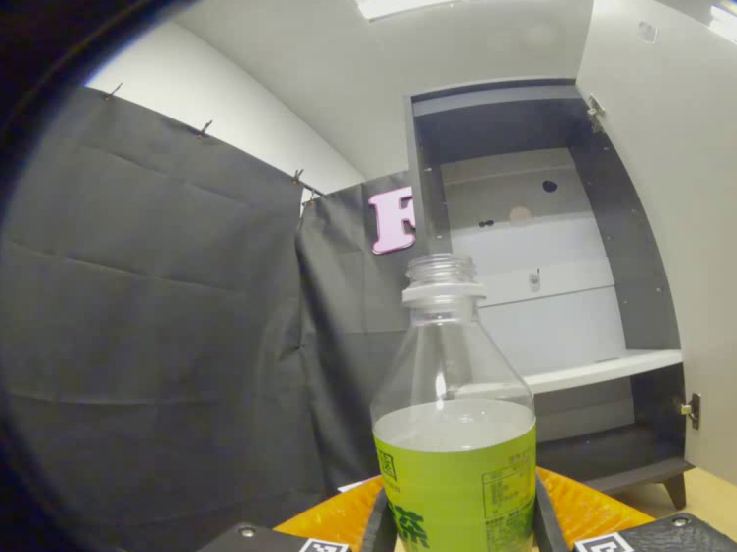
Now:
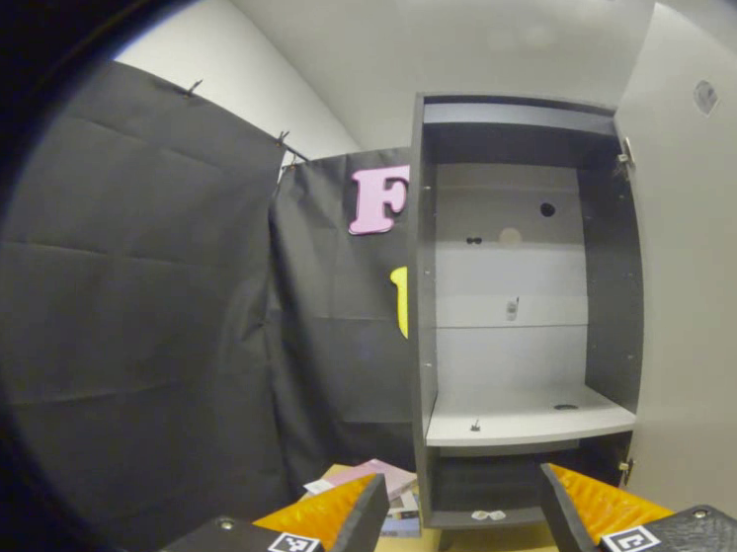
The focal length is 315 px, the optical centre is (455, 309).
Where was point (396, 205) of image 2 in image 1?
[413, 220]
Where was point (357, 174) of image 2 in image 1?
[373, 198]
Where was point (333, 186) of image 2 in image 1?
[352, 213]
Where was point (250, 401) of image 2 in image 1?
[287, 427]
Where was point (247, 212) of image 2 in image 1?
[272, 242]
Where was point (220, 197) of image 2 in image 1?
[244, 227]
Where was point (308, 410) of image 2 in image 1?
[351, 434]
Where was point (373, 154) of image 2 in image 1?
[385, 179]
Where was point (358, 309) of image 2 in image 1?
[390, 322]
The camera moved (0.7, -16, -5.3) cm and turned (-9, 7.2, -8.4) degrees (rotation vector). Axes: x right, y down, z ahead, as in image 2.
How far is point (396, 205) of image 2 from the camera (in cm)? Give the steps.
Match in image 1: (413, 220)
Lens distortion: too large to triangulate
Depth by eye ≈ 118.0 cm
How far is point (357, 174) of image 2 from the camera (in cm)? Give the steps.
Match in image 1: (373, 198)
Lens distortion: too large to triangulate
Depth by eye ≈ 115.7 cm
